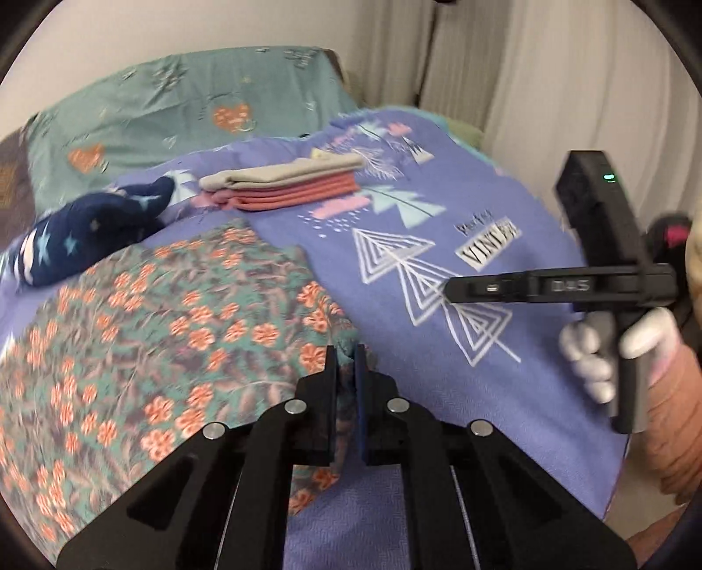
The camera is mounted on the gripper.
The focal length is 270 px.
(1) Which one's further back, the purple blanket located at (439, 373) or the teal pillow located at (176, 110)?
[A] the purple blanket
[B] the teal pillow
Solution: B
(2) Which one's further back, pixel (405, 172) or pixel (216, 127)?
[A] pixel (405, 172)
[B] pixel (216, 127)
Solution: B
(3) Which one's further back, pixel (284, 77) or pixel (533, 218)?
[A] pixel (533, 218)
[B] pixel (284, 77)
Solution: B
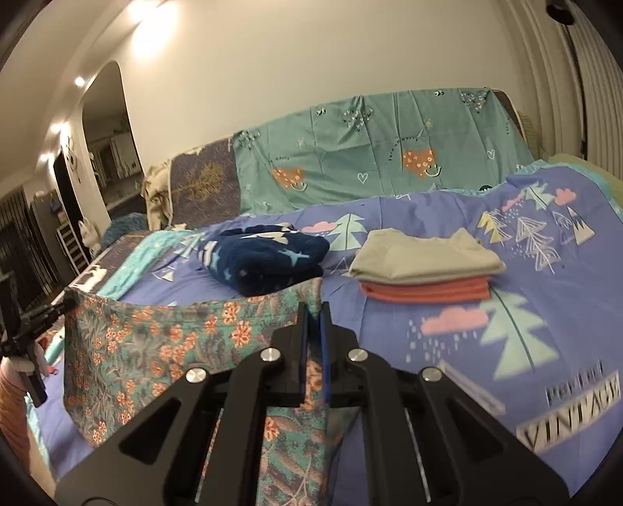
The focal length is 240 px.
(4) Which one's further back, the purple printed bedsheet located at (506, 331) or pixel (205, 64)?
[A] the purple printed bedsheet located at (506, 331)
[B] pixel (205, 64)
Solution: B
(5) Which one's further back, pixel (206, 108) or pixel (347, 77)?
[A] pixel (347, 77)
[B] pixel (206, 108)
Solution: B
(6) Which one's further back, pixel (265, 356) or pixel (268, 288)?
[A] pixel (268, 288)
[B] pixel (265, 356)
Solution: A
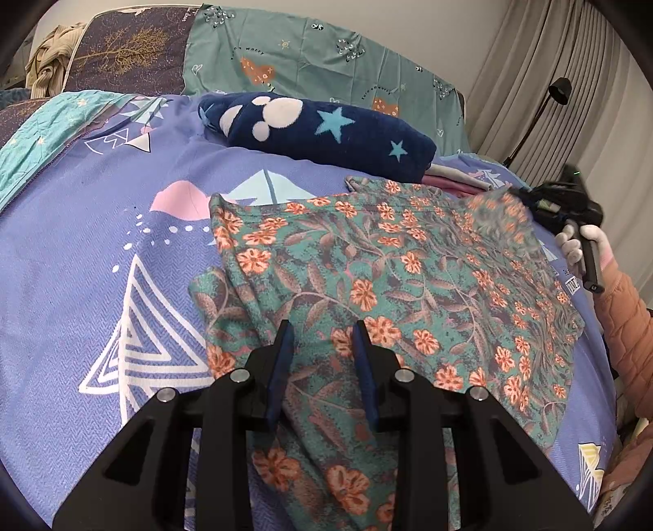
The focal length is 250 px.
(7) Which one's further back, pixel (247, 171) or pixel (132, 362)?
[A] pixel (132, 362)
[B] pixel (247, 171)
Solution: B
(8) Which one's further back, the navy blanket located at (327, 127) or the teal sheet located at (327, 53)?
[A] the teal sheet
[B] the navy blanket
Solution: A
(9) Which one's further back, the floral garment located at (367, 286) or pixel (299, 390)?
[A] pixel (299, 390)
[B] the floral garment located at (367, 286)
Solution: B
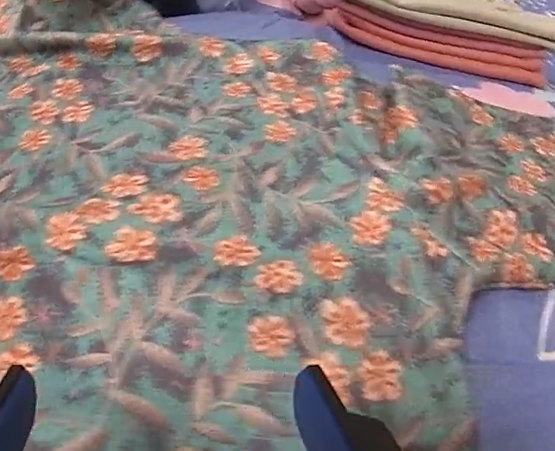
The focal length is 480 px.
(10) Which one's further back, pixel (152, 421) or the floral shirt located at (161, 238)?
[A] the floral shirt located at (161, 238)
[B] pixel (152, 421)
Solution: A
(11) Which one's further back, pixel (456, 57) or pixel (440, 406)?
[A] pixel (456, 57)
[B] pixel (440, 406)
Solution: A
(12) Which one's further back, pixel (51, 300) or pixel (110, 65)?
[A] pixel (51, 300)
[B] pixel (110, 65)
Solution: B
